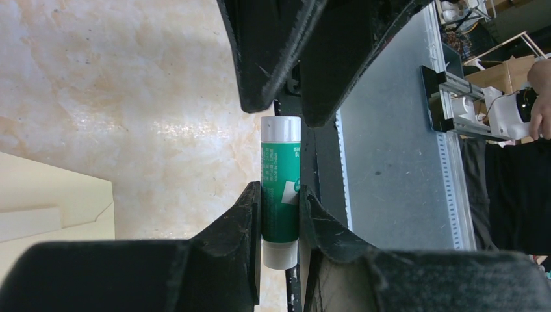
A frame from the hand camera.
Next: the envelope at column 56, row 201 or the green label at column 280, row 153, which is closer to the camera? The green label
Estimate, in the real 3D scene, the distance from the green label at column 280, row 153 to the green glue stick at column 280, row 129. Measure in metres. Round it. Approximately 0.01 m
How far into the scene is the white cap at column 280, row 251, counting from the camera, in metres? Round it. Approximately 0.13 m
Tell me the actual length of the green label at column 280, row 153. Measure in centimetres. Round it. Approximately 5 cm
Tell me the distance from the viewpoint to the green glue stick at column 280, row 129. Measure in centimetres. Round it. Approximately 13 cm
